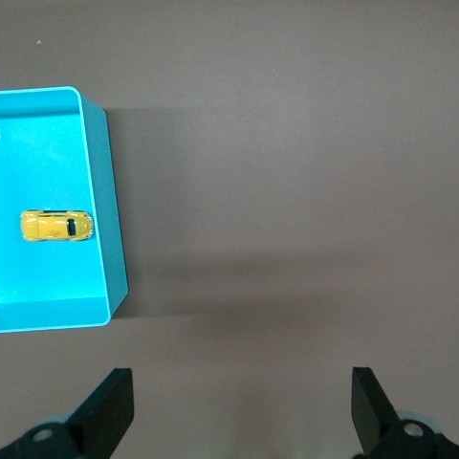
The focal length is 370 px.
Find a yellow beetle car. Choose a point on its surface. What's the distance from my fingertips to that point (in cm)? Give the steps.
Where the fingertips would meet: pixel (243, 373), depth ≈ 16.4 cm
Yellow beetle car: pixel (41, 225), depth ≈ 56.5 cm
Forward = object depth − fingertip depth = 56.5 − 16.4 = 40.1 cm
Right of the fingertips ≈ -33.6 cm
Down from the fingertips ≈ -7.5 cm
Total distance = √(forward² + right² + down²) = √(40.1² + (-33.6)² + (-7.5)²) = 52.9 cm
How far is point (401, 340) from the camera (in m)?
0.64
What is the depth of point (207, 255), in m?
0.61
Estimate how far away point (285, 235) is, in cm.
60.4
